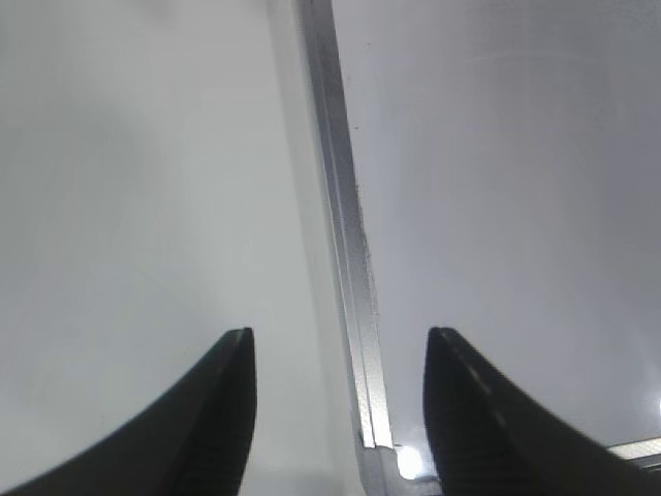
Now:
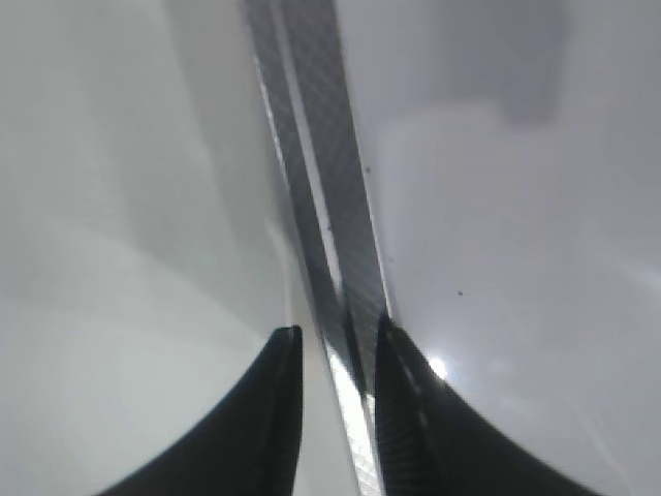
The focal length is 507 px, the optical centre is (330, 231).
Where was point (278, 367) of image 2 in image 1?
on the gripper
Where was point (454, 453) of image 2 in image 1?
on the gripper
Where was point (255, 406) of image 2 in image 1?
on the gripper
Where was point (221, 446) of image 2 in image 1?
on the gripper
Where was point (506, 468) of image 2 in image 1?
on the gripper
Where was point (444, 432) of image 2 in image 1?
on the gripper
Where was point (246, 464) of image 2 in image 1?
on the gripper
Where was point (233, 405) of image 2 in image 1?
on the gripper
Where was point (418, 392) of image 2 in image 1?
on the gripper
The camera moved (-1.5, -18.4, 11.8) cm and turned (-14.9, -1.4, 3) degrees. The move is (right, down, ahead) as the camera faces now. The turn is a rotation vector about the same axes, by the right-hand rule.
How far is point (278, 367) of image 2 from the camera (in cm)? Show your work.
In image 1: it moves with the camera, so can't triangulate
Depth by eye ≈ 9.7 cm
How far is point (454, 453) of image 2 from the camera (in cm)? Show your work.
In image 1: it moves with the camera, so can't triangulate
Depth by eye ≈ 7.1 cm
